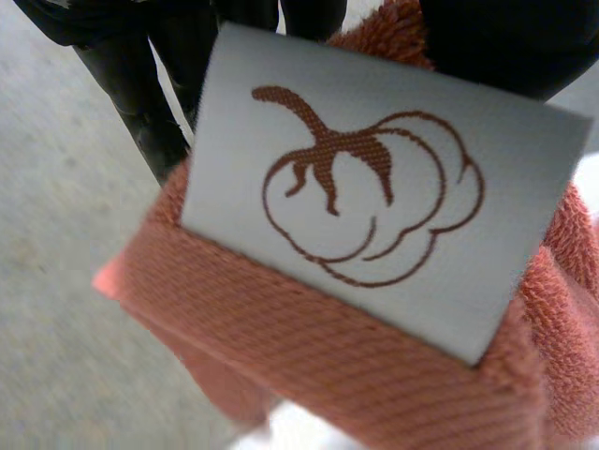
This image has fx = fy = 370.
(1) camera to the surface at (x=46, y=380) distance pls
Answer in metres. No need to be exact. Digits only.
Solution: 0.49
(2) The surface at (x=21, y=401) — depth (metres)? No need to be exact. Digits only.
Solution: 0.48
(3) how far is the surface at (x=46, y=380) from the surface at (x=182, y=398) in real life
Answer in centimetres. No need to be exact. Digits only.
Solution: 18
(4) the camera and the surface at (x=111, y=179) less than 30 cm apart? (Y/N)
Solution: N
